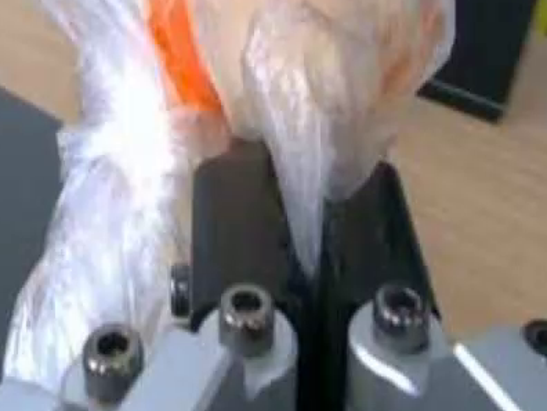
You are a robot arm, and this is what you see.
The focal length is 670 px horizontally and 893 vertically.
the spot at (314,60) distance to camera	11.8 cm
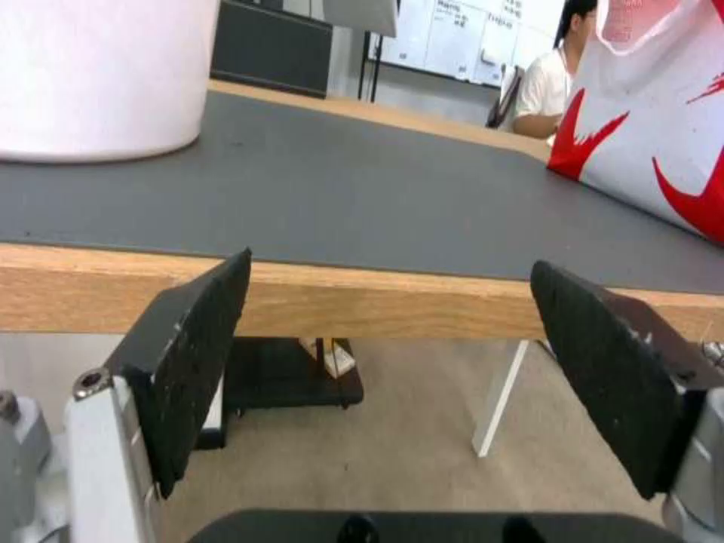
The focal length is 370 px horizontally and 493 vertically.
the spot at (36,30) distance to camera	18.4 cm
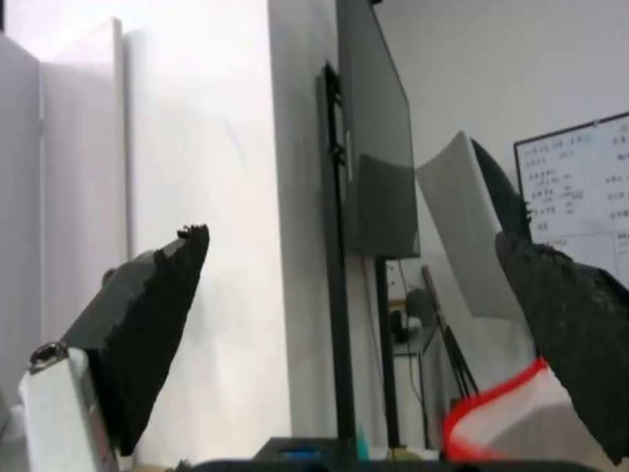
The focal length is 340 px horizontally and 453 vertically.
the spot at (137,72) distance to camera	108.1 cm
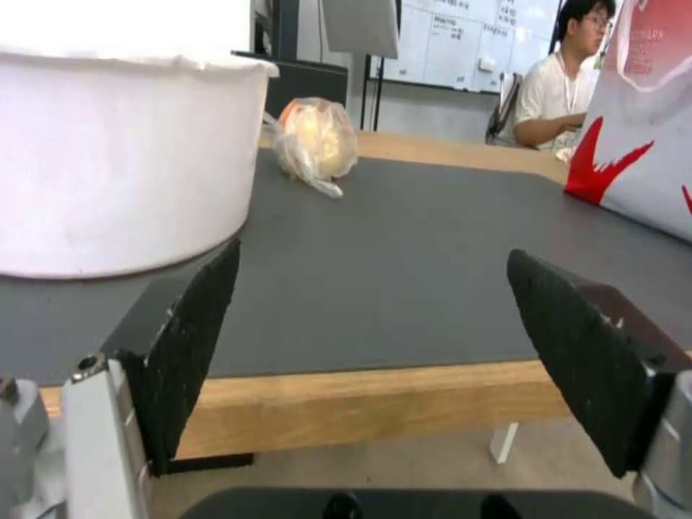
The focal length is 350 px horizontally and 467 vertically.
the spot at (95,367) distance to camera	7.2 cm
